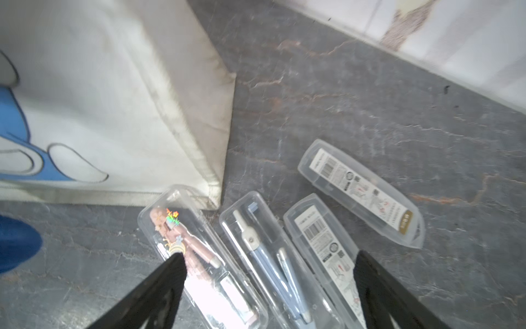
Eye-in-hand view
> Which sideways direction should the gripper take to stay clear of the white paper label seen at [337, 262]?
left
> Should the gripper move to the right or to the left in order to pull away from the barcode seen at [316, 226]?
left
